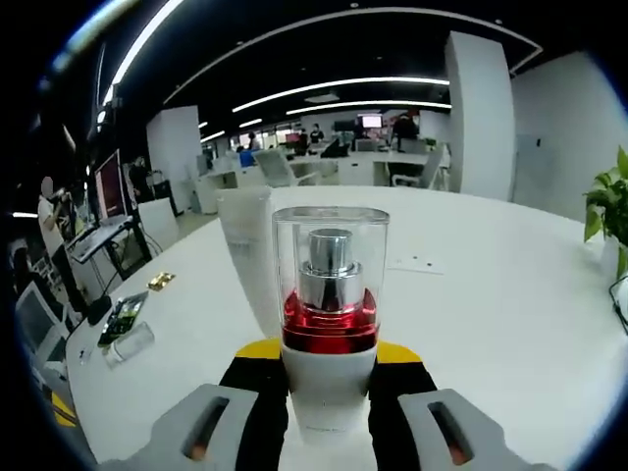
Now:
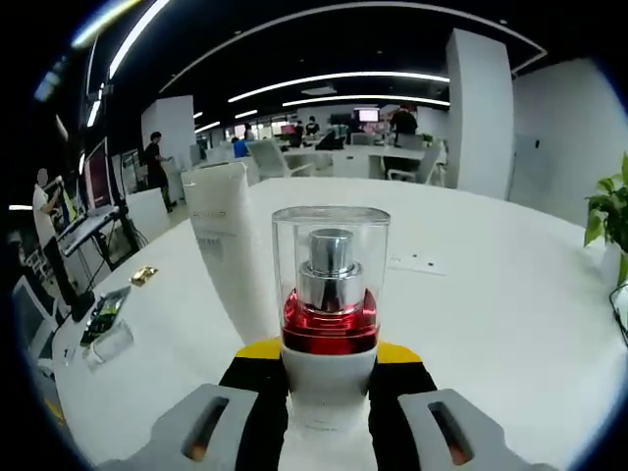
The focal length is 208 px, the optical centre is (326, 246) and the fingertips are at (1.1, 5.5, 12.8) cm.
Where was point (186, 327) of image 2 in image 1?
[205, 327]
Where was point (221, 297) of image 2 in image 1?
[248, 299]
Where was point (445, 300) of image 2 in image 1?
[444, 297]
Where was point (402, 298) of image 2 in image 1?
[403, 296]
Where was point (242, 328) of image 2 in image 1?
[265, 328]
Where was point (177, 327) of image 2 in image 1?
[196, 327]
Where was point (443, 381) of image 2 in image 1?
[442, 381]
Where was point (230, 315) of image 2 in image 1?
[256, 316]
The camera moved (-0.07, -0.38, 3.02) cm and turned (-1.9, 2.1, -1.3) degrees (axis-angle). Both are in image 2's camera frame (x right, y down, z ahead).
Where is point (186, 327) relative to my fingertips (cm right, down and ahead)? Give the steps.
Match in image 1: (205, 327)
Lens distortion: too large to triangulate
Depth by eye ≈ 21.8 cm
Right of the camera ≈ -18.9 cm
Down from the camera ≈ 10.9 cm
Offset = (right, down, depth) − fingertips = (-18.9, 10.9, 21.8) − (1.1, 5.5, 12.8) = (-20.0, 5.4, 9.0) cm
Would closing now pinch that exact spot? no
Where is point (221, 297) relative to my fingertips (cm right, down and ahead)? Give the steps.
Match in image 1: (248, 299)
Lens distortion: too large to triangulate
Depth by eye ≈ 13.5 cm
Right of the camera ≈ -7.7 cm
Down from the camera ≈ 3.8 cm
Offset = (right, down, depth) − fingertips = (-7.7, 3.8, 13.5) − (1.1, 5.5, 12.8) = (-8.8, -1.7, 0.7) cm
Would closing now pinch that exact spot? no
